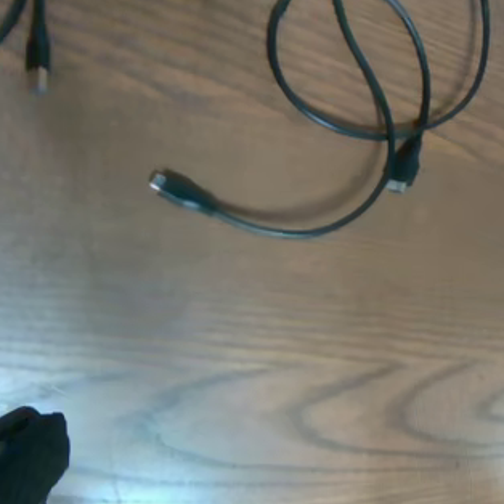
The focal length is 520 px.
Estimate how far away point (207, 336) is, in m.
0.368
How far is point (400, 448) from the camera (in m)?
0.447
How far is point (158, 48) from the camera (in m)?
0.343
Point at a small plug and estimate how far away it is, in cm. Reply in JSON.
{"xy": [406, 159], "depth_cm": 42.2}
